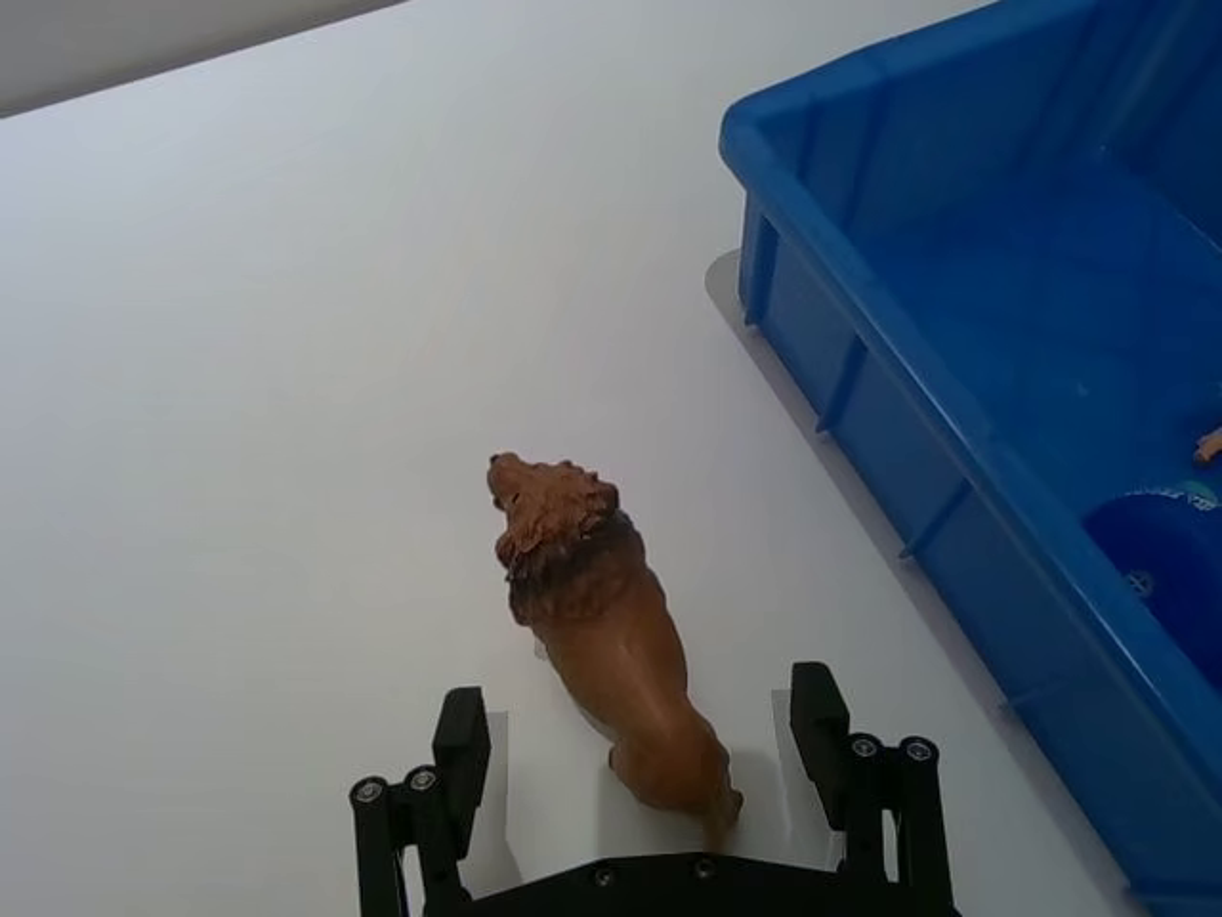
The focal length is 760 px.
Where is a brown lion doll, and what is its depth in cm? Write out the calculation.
Location: (606, 639)
Edge pixels: (529, 463), (674, 810)
Size in pixels = sqrt((674 - 529)^2 + (810 - 463)^2) = 376 px
Physical size: about 7.4 cm
Distance from the camera = focal length * physical size / size in pixels = 760 * 7.4 / 376 = 15.0 cm
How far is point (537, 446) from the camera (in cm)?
23.7
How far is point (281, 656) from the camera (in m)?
0.208
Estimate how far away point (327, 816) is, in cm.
18.8
